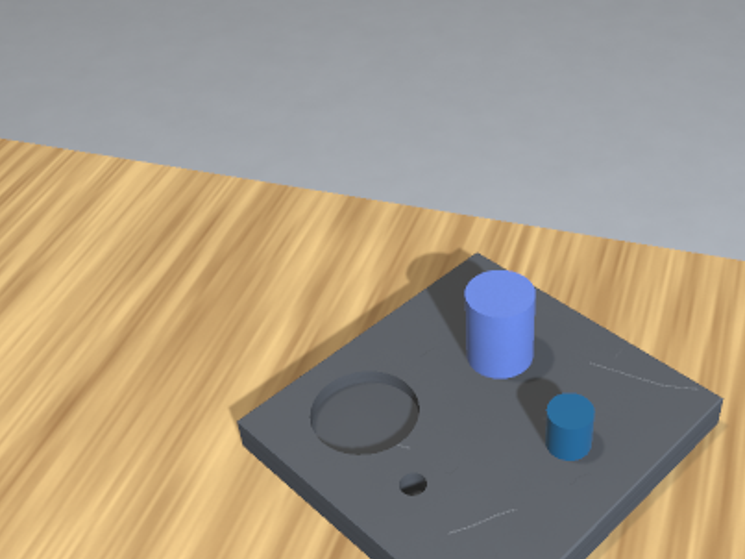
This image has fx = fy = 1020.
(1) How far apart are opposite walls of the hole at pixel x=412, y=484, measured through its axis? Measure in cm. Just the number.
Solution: 0.7
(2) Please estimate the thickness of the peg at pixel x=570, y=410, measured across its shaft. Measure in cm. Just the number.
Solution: 1.2
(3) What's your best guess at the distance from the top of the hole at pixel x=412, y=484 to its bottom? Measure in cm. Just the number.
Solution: 0.7
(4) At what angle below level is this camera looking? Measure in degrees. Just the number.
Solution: 42
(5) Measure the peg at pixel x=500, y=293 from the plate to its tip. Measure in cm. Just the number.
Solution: 2.3
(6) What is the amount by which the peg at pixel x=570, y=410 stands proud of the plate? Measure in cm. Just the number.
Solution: 1.2
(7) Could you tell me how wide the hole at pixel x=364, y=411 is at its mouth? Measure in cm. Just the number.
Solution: 2.9
